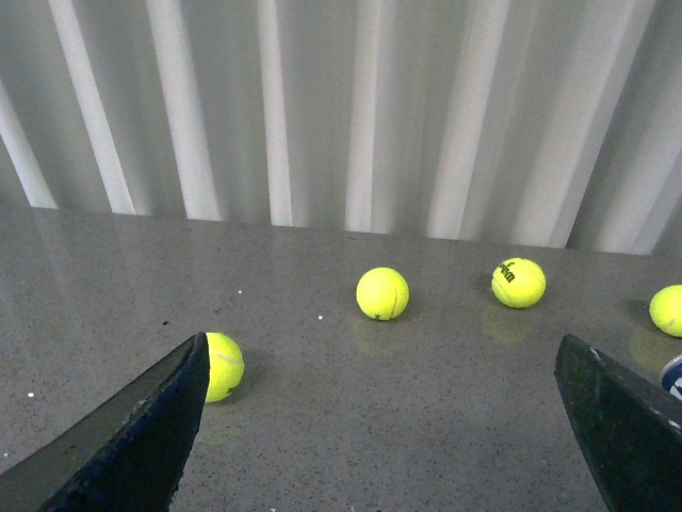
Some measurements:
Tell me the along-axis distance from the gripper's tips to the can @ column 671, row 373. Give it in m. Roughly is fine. 0.18 m
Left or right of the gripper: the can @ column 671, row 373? Right
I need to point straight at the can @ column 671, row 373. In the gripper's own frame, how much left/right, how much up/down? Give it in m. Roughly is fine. Right 0.27 m, down 0.19 m
